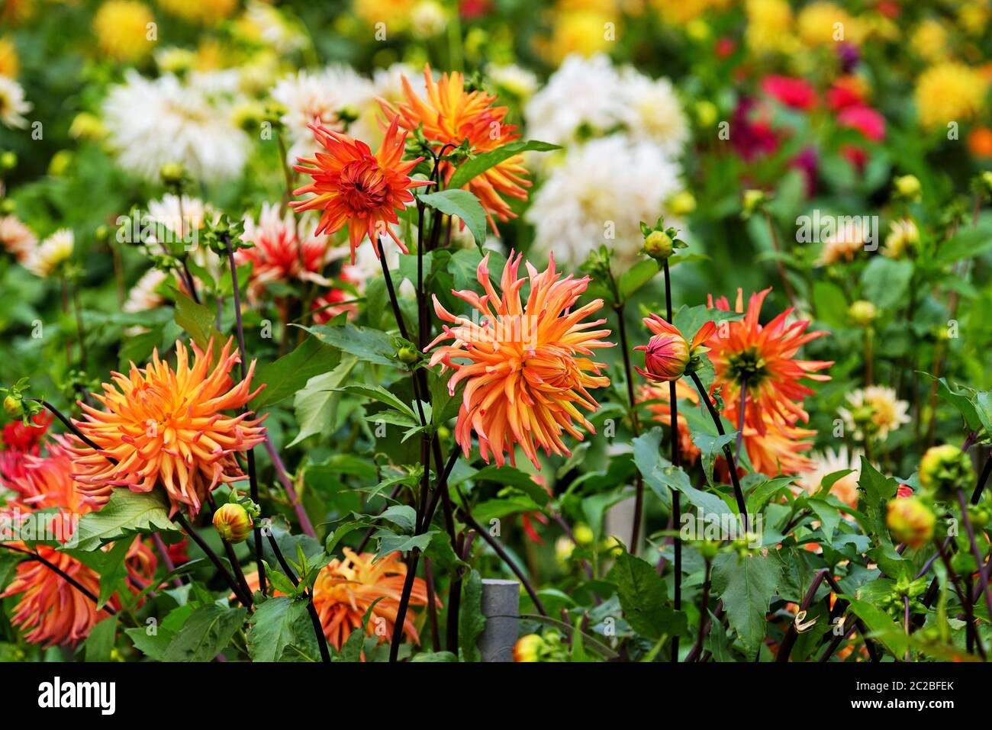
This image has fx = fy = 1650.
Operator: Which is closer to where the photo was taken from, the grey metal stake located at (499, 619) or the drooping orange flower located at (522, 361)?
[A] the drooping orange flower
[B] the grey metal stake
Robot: A
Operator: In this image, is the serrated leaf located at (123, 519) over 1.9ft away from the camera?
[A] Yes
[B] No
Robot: A
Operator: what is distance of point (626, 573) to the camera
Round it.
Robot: 5ft
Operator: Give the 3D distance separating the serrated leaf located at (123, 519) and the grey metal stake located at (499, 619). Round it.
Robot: 1ft
